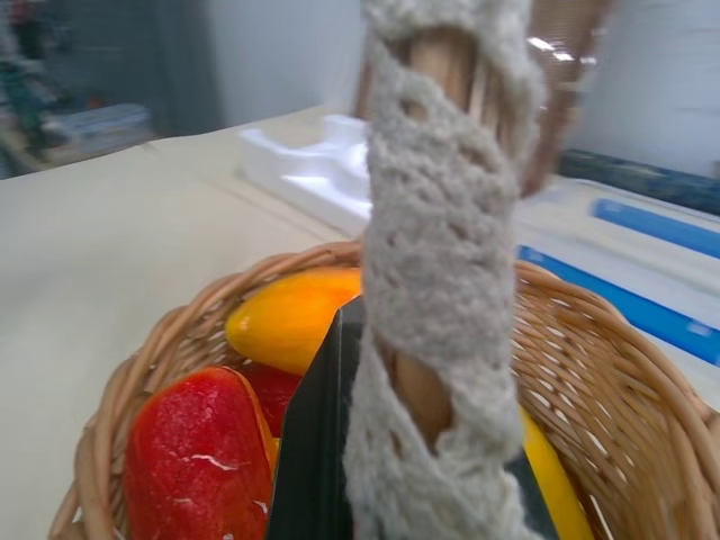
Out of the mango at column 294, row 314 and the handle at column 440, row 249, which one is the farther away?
Looks like the mango.
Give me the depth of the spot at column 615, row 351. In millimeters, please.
It's about 170 millimeters away.
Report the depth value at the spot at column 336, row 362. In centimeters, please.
I'd say 7.4 centimeters.
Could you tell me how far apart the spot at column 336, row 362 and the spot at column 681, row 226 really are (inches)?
My estimate is 17.7 inches.
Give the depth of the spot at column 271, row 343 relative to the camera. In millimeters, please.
Somewhere near 191 millimeters.
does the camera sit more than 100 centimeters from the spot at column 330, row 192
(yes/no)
No.
